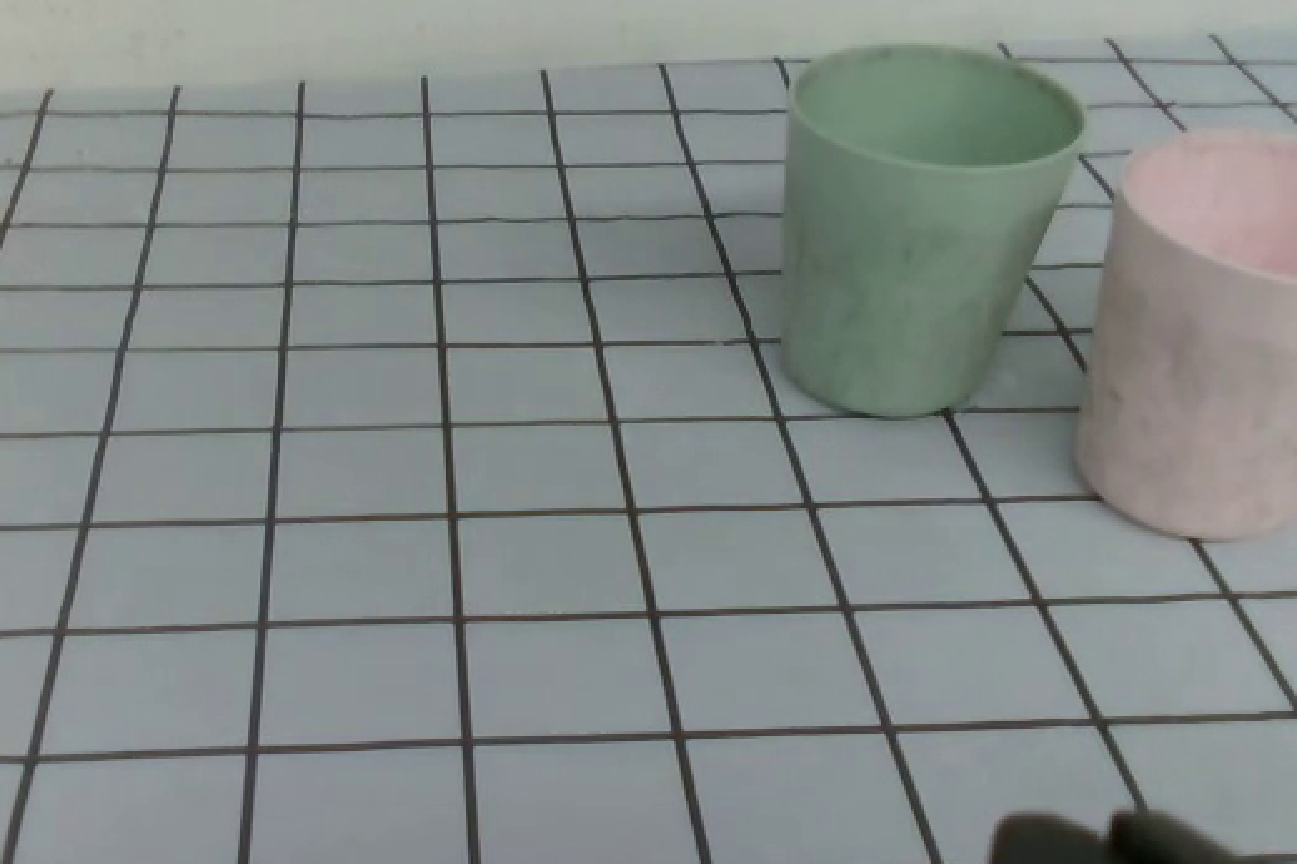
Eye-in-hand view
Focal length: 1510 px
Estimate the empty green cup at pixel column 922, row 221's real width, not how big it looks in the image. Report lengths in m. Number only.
0.063
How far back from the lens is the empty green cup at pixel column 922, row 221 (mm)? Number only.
358
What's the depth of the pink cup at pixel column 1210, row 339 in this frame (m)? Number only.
0.338
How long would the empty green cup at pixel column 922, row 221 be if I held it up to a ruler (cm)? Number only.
9.7
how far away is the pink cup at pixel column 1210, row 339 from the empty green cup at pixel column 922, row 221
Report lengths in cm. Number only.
6.8
